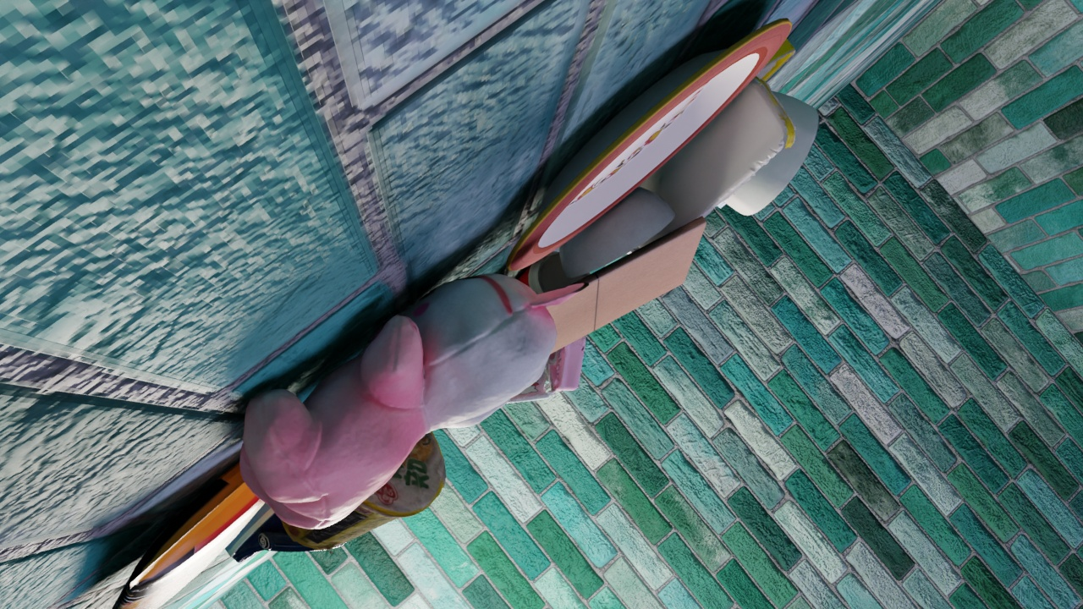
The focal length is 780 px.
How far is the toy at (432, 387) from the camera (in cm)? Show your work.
Opposite edges: (258, 497), (583, 284)
True span ≈ 23.4 cm
Apparent span = √((583 - 258)² + (497 - 284)²) = 389 px
Depth = focal length × true span / apparent span = 780 × 23.4 / 389 = 46.9 cm
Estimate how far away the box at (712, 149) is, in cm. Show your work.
Opposite edges: (648, 242), (791, 119)
True span ≈ 16.0 cm
Apparent span = √((791 - 648)² + (242 - 119)²) = 189 px
Depth = focal length × true span / apparent span = 780 × 16.0 / 189 = 66.0 cm
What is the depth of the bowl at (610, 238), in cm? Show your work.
Opposite edges: (564, 274), (663, 200)
True span ≈ 10.4 cm
Apparent span = √((663 - 564)² + (274 - 200)²) = 124 px
Depth = focal length × true span / apparent span = 780 × 10.4 / 124 = 65.4 cm
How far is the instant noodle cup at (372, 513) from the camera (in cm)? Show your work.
Opposite edges: (293, 542), (441, 450)
True span ≈ 13.3 cm
Apparent span = √((441 - 293)² + (542 - 450)²) = 174 px
Depth = focal length × true span / apparent span = 780 × 13.3 / 174 = 59.6 cm
